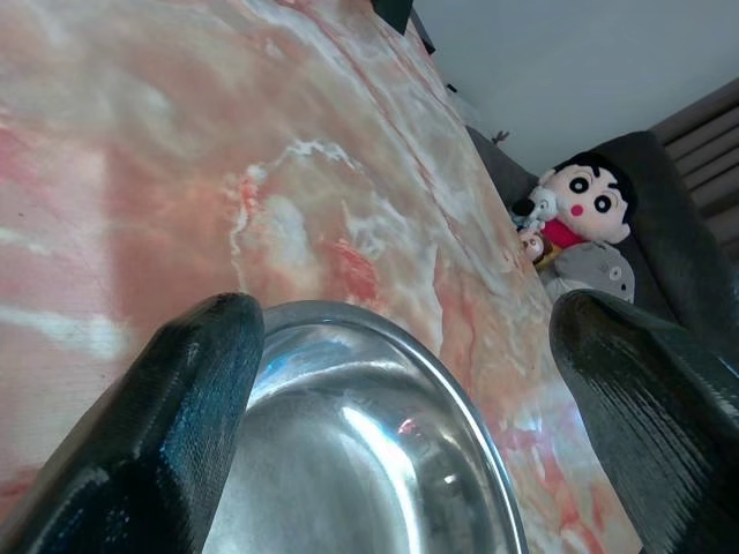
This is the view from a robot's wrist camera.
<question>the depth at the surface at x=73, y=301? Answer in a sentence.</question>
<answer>The surface at x=73, y=301 sits 15.2 centimetres from the camera.</answer>
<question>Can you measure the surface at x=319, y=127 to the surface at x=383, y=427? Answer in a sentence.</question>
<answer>The vector from the surface at x=319, y=127 to the surface at x=383, y=427 has a length of 21.4 centimetres.</answer>
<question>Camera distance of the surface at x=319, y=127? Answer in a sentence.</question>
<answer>The surface at x=319, y=127 appears at a camera distance of 32.7 centimetres.</answer>
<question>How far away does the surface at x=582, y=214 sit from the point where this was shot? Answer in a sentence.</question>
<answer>Looking through the camera, the surface at x=582, y=214 is about 127.7 centimetres away.</answer>
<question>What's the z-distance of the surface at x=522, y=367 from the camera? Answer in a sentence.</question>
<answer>Measured from the camera, the surface at x=522, y=367 is 38.3 centimetres away.</answer>
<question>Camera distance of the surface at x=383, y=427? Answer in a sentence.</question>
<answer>The range from the camera to the surface at x=383, y=427 is 20.7 centimetres.</answer>
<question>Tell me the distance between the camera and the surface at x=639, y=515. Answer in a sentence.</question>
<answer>Looking through the camera, the surface at x=639, y=515 is about 7.4 centimetres away.</answer>
